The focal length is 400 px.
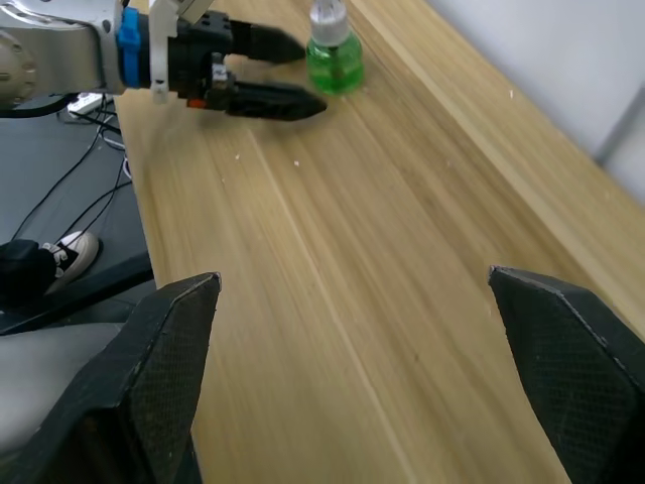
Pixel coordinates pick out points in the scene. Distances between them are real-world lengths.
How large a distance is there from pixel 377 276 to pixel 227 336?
90 millimetres

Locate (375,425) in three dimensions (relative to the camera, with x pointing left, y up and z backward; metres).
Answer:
(-0.026, -0.088, -0.190)

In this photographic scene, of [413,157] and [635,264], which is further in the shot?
[413,157]

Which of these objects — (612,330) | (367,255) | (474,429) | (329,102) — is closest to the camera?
(612,330)

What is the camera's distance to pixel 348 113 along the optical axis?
290 millimetres

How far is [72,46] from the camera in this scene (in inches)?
9.57

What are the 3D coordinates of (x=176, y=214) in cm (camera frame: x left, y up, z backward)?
(9.6, 1.9, -26.1)

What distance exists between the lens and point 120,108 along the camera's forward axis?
12.80 inches

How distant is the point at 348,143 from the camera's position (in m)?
0.276

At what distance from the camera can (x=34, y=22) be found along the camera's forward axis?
23.3 cm

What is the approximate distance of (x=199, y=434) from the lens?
196 millimetres

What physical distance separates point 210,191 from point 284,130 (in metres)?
0.071

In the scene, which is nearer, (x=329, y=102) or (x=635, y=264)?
(x=635, y=264)

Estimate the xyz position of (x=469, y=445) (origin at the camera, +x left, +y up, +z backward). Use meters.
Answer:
(-0.068, -0.093, -0.180)

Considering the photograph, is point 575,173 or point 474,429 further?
point 575,173

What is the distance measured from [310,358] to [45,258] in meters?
0.958

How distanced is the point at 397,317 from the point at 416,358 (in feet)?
0.077

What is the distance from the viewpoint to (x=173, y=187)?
27.5 cm

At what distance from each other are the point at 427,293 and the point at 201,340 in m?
0.155

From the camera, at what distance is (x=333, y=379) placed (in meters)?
0.203

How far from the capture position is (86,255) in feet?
3.347

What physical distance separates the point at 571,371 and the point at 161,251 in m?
0.229

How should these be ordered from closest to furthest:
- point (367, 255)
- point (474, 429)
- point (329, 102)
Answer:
point (474, 429)
point (367, 255)
point (329, 102)
